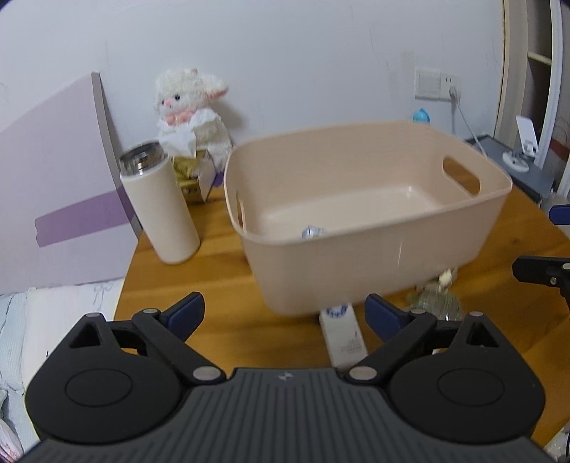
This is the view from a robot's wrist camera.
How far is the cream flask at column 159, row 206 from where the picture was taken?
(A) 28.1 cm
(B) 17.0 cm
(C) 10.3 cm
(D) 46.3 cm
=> A
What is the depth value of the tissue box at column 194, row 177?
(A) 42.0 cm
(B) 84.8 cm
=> A
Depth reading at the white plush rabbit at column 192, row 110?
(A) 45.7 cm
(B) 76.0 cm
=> A
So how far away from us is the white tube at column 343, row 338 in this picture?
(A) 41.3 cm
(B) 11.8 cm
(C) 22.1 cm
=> C
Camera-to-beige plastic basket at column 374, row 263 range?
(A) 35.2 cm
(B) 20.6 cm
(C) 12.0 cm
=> B
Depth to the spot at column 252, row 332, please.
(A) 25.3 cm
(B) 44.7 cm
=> A
